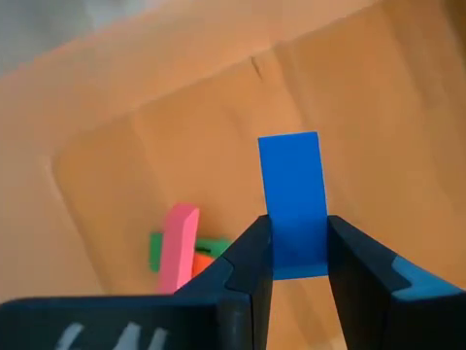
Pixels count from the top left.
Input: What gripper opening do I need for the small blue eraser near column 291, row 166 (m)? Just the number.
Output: 0.019
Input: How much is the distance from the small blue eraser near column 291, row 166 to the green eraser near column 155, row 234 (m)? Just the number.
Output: 0.115
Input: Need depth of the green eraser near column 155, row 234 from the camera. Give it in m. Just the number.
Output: 0.180
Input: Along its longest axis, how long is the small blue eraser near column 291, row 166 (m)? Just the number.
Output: 0.045
